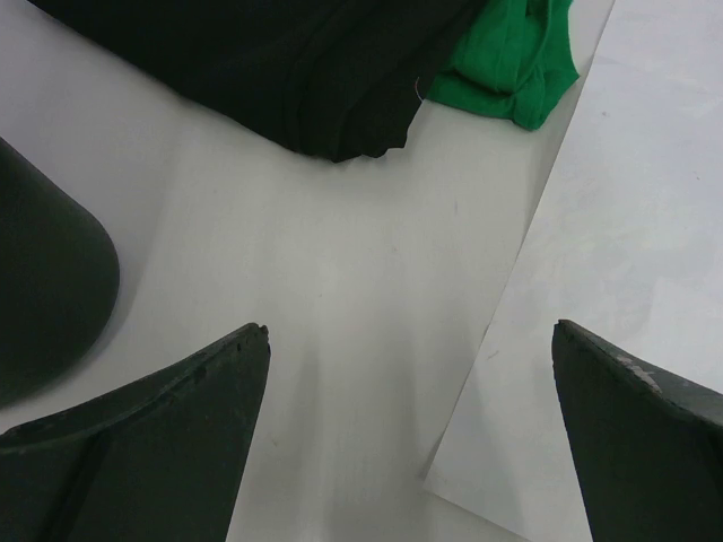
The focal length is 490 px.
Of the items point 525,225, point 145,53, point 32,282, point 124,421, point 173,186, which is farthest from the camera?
point 145,53

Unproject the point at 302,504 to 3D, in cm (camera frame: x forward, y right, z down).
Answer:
(17.6, -2.1, 8.3)

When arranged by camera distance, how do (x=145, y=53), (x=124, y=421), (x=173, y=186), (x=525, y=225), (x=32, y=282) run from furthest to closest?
(x=145, y=53) > (x=173, y=186) > (x=525, y=225) > (x=32, y=282) > (x=124, y=421)

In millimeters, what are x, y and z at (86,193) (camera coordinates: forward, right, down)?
(244, -128, -36)

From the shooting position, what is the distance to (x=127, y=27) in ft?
0.88

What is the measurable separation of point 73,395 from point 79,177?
0.354 feet

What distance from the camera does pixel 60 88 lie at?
27.7 centimetres

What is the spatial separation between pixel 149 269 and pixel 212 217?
0.04 m

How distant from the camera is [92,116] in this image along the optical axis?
267mm

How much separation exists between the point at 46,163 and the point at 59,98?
4.3 centimetres

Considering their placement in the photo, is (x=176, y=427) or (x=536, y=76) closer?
(x=176, y=427)

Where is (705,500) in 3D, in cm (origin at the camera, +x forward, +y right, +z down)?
(6.5, 5.0, 3.4)

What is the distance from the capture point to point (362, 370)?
197 mm

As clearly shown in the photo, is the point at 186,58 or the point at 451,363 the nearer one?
the point at 451,363

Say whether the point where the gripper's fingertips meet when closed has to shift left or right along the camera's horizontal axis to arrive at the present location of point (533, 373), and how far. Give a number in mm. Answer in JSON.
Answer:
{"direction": "right", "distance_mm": 55}

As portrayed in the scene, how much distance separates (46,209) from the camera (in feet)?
0.61

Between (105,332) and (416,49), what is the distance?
182 millimetres

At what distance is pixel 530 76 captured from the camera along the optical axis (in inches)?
9.66

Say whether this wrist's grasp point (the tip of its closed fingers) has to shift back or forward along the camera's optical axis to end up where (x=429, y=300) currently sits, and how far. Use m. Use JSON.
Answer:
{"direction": "forward", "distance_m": 0.060}

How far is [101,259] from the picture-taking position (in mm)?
209

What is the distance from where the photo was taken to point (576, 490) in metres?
0.17

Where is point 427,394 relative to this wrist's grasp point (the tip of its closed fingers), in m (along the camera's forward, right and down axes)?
(0.042, 0.012, 0.030)

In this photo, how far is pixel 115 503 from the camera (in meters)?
0.08

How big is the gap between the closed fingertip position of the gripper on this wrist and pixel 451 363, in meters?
0.06

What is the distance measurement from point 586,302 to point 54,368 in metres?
0.21

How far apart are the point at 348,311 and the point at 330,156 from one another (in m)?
0.07
